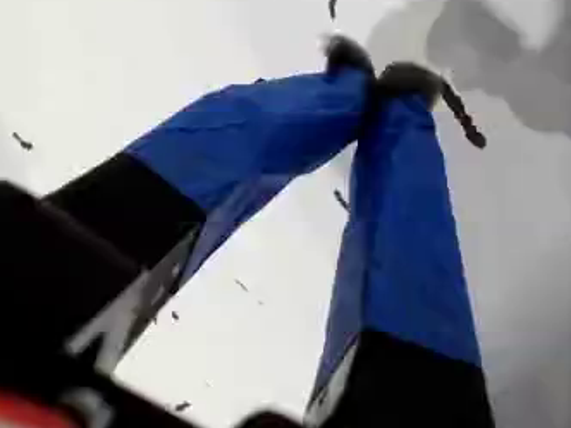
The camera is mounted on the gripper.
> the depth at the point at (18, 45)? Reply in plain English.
In this image, the depth of the point at (18, 45) is roughly 298 mm.
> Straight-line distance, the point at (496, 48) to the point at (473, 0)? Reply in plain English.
The 3D distance between the point at (496, 48) and the point at (473, 0) comes to 12 mm.
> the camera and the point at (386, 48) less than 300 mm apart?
yes
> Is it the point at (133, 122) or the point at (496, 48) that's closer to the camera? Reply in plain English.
In the depth comparison of the point at (133, 122) and the point at (496, 48), the closer one is the point at (496, 48).
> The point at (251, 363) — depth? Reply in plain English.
From the lens, the point at (251, 363) is about 250 mm away.
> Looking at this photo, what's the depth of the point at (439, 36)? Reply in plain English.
The distance from the camera to the point at (439, 36) is 184 mm.
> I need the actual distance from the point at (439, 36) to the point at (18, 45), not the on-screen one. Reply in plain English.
Measured point to point, the point at (439, 36) and the point at (18, 45) are 170 mm apart.
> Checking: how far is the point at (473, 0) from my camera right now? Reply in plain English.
The depth of the point at (473, 0) is 176 mm.
